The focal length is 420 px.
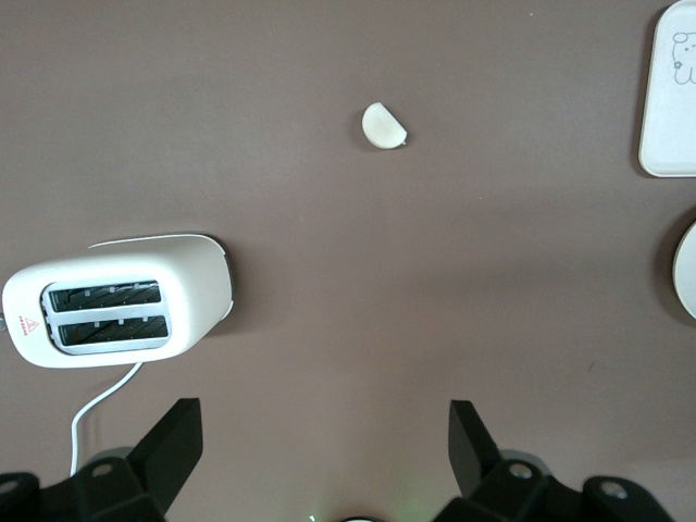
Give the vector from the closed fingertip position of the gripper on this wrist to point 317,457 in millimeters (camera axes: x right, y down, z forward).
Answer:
(-46, 249, 519)

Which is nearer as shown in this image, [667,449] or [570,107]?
[570,107]

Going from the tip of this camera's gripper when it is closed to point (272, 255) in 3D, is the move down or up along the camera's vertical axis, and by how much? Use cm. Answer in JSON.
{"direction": "up", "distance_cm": 7.8}

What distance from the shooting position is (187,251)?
53.3cm

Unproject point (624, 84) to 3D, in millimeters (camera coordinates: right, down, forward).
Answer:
(368, -244, 562)

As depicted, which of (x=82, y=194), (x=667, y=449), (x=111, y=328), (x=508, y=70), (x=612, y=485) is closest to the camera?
(x=612, y=485)

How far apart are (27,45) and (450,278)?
0.664m

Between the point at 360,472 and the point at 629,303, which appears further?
the point at 360,472

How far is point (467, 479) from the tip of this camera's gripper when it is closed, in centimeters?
5.8

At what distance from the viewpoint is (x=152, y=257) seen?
0.478 metres

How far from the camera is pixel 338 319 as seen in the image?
2.086ft

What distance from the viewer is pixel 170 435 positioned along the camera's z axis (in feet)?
0.412

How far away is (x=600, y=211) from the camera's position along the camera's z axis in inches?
23.47

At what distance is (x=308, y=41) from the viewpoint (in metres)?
0.558

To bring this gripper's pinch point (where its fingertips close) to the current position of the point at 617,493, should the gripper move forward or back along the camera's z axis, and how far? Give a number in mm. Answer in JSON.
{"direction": "back", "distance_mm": 71}

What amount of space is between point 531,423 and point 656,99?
0.499 metres

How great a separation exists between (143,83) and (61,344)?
0.356 meters

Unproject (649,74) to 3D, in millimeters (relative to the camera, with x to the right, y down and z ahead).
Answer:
(396, -254, 555)

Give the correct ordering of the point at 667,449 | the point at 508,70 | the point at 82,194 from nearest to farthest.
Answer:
1. the point at 508,70
2. the point at 82,194
3. the point at 667,449

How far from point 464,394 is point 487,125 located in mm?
401

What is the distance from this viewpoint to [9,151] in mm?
593

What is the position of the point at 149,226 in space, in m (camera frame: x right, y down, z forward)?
(-0.295, -0.057, 0.612)

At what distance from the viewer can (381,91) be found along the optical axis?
0.570 m

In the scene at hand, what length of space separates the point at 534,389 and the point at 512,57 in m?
0.486

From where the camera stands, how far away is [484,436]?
0.396 ft

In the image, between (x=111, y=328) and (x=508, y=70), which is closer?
(x=111, y=328)

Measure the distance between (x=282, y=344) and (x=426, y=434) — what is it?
0.894ft
